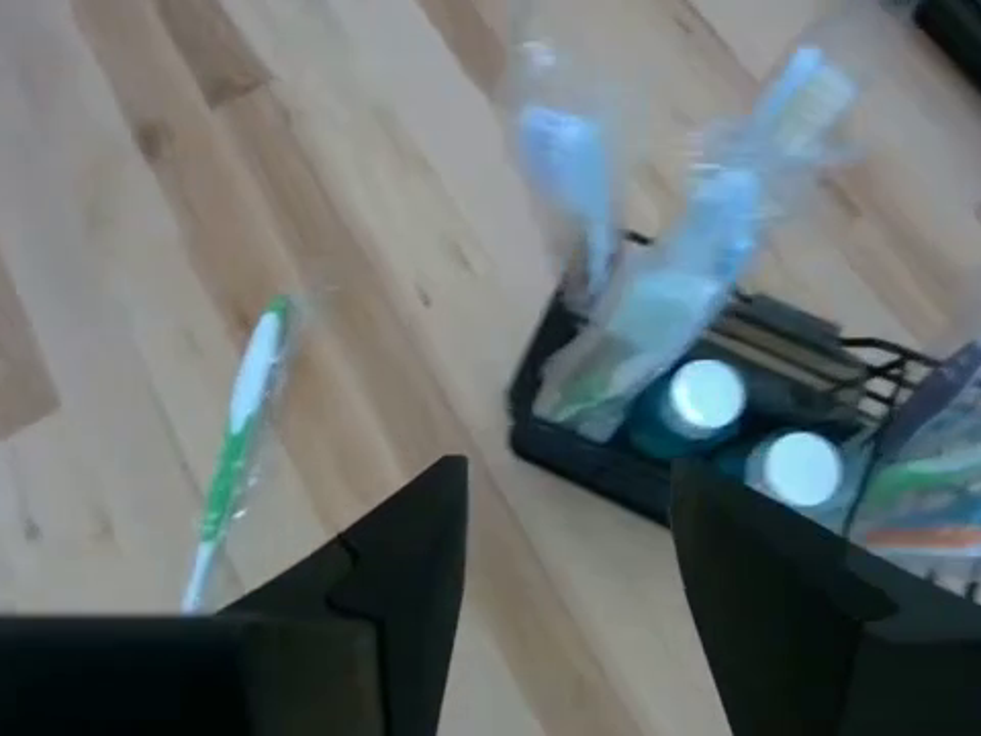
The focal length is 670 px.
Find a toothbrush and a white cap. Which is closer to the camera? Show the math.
Toothbrush: at (264, 360), depth: about 31.7 cm
White cap: at (708, 395), depth: about 21.0 cm
Depths: 21.0 < 31.7
Closer to the camera: white cap
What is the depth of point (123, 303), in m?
0.34
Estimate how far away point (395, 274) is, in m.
0.34
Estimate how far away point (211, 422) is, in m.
0.32
